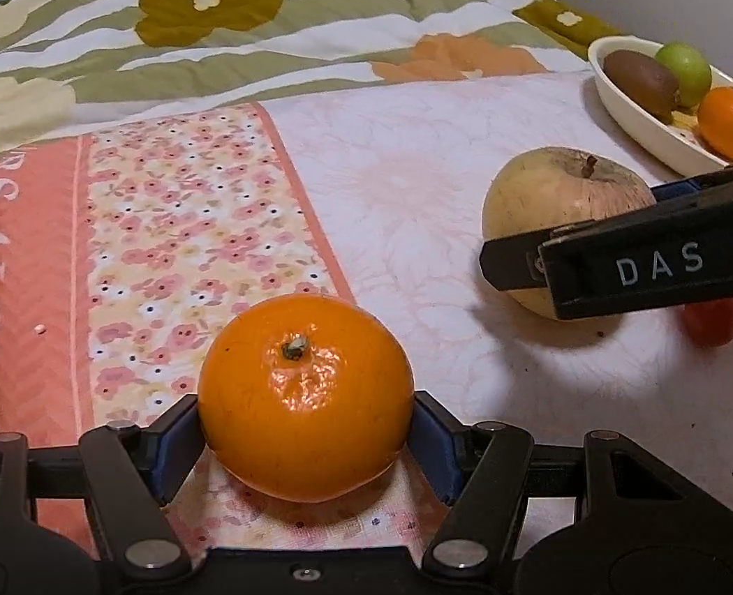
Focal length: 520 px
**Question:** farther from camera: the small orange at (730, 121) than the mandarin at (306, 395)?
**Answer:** yes

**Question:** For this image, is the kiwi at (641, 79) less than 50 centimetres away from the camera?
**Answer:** yes

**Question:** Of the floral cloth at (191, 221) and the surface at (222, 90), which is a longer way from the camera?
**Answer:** The farther one is the surface at (222, 90).

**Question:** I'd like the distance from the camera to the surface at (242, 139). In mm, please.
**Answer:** 274 millimetres from the camera.

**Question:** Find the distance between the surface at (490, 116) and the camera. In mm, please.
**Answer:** Roughly 307 millimetres.

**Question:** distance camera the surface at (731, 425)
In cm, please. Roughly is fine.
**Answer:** 18 centimetres or so.

